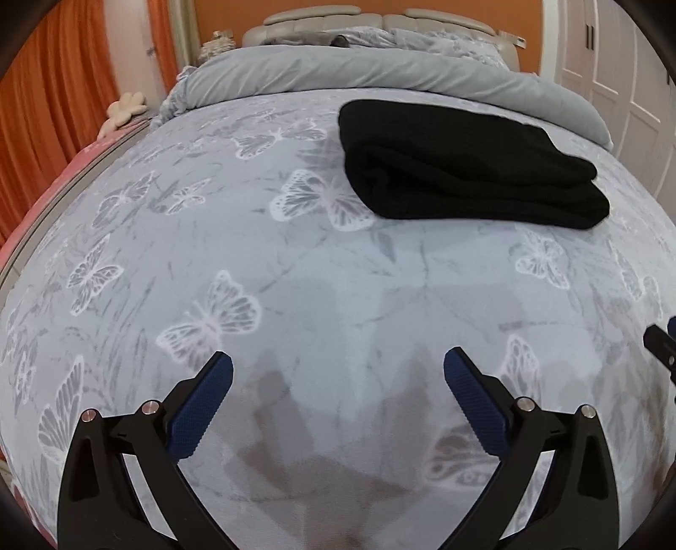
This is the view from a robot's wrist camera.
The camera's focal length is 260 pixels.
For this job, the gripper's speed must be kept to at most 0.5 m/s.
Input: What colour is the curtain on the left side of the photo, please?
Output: Orange
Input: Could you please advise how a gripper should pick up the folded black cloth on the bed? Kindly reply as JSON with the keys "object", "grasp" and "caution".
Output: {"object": "folded black cloth", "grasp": "pinch all the layers together at one edge and lift slowly", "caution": "avoid catching the bedding underneath or letting the folds come undone"}
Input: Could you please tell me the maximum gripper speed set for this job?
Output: 0.5 m/s
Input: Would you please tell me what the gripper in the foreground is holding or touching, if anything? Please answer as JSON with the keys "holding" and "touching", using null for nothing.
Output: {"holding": null, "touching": null}
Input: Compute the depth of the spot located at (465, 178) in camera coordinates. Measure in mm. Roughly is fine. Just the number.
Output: 177
